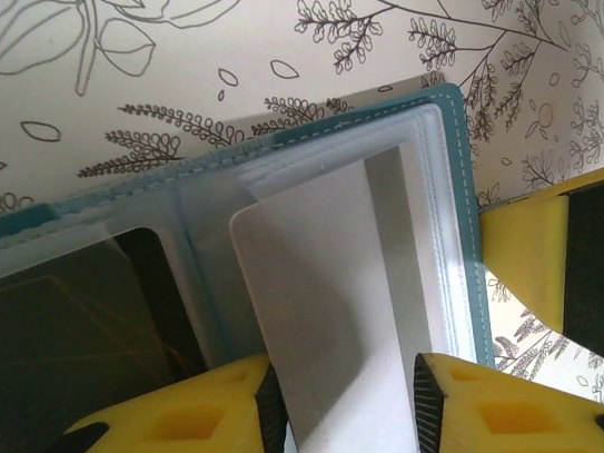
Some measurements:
In this image, the farther of the white card at (328, 281) and the dark card at (95, 325) from the gripper's fingertips is the dark card.
Compared with the jaws, the card holder at (467, 225) is further to the right in the image.
toward the dark card at (95, 325), the camera-relative depth direction for the card holder at (467, 225): closer
Looking at the image, the card holder at (467, 225) is positioned relative to the dark card at (95, 325) in this vertical direction: up.
